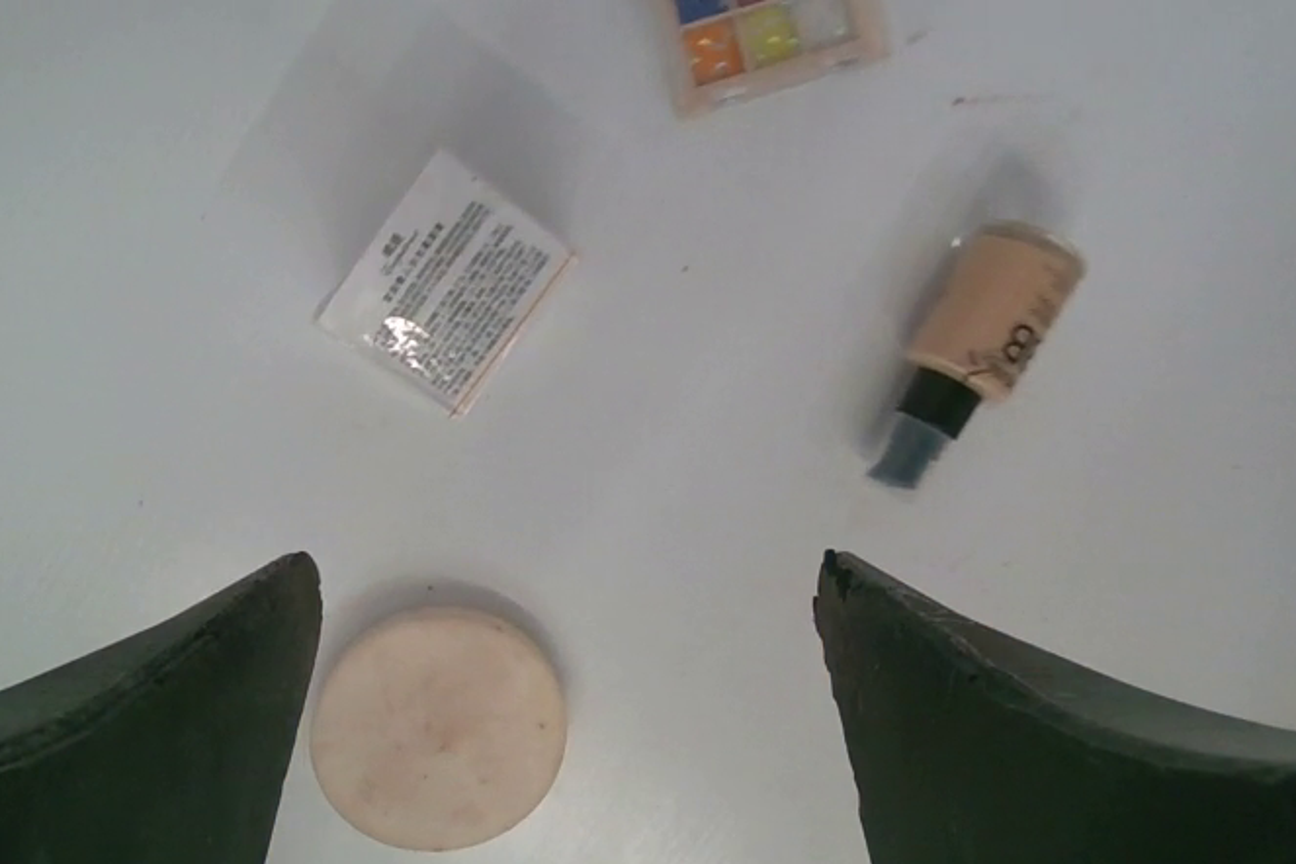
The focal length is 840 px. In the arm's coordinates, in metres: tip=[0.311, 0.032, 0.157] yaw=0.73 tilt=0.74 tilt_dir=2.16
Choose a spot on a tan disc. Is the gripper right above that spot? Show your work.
Tan disc: at (440, 702)
Where the gripper would land: (516, 462)
Gap right in the picture ≈ -0.029 m
Gap up in the picture ≈ -0.086 m
Picture right, in the arm's axes = (cos(yaw), sin(yaw)) = (cos(0.73), sin(0.73)) = (0.745, 0.667)
Picture up, in the arm's axes = (-sin(yaw), cos(yaw)) = (-0.667, 0.745)
Move = gap right · picture right + gap up · picture up = -0.029 · (0.745, 0.667) + (-0.086) · (-0.667, 0.745) = (0.036, -0.083) m
New position = tip + move = (0.311, 0.032) + (0.036, -0.083) = (0.347, -0.051) m
Distance to move = √(0.036² + (-0.083)²) = 0.090 m
Lined up (within 0.02 m)? 0.090 ≥ 0.02, so no
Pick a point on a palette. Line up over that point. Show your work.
Palette: at (751, 47)
Where the gripper would land: (516, 462)
Gap right in the picture ≈ 0.079 m
Gap up in the picture ≈ 0.136 m
Picture right, in the arm's axes = (cos(yaw), sin(yaw)) = (cos(0.73), sin(0.73)) = (0.745, 0.667)
Picture up, in the arm's axes = (-sin(yaw), cos(yaw)) = (-0.667, 0.745)
Move = gap right · picture right + gap up · picture up = 0.079 · (0.745, 0.667) + 0.136 · (-0.667, 0.745) = (-0.032, 0.154) m
New position = tip + move = (0.311, 0.032) + (-0.032, 0.154) = (0.279, 0.186) m
Distance to move = √((-0.032)² + 0.154²) = 0.157 m
Lined up already (within 0.02 m)? 0.157 ≥ 0.02, so no
